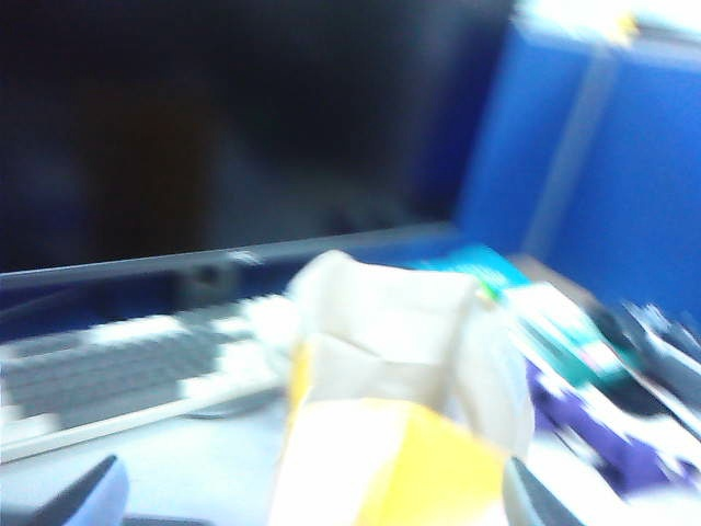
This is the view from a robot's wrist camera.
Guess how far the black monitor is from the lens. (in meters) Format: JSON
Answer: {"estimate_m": 0.418}
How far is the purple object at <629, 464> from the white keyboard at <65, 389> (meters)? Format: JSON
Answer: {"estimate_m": 0.580}
